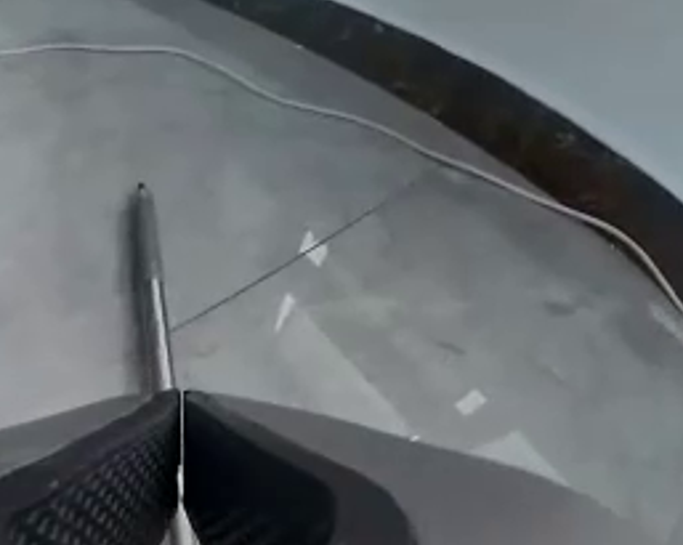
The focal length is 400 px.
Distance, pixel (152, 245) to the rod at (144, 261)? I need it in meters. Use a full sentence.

The straight-line distance between pixel (152, 245) and the rod at (144, 261) is 0.017 m.

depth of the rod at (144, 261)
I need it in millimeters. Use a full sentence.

Looking through the camera, the rod at (144, 261) is about 290 mm away.

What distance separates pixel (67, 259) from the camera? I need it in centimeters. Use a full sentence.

Pixel (67, 259) has a depth from the camera of 27.4 cm.

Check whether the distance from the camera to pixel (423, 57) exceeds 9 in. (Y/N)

Y.

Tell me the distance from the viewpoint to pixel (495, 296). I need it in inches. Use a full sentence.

The camera is separated from pixel (495, 296) by 14.8 in.

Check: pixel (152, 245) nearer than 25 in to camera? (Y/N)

Y.

